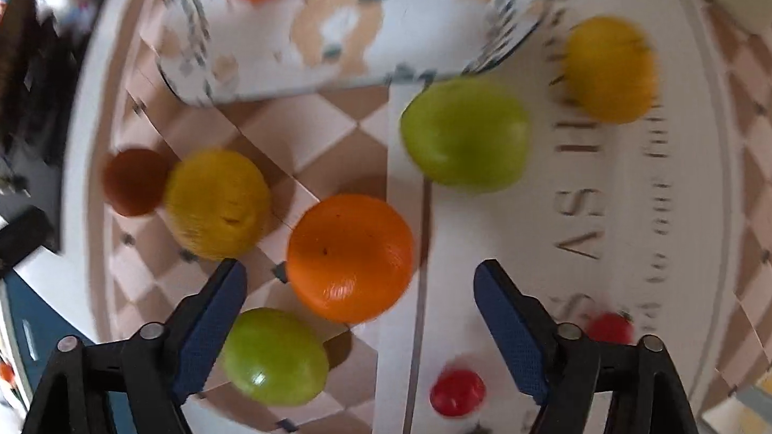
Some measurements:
What gripper opening do I need for the orange at (350, 248) in inches? A rough figure will do.
2
I'd like to know which is nearer the camera: the yellow fruit at (611, 66) or the green fruit at (274, 359).
yellow fruit
How far is the green fruit at (274, 359) away from the yellow fruit at (611, 66) in inches? A rough figure will do.
8
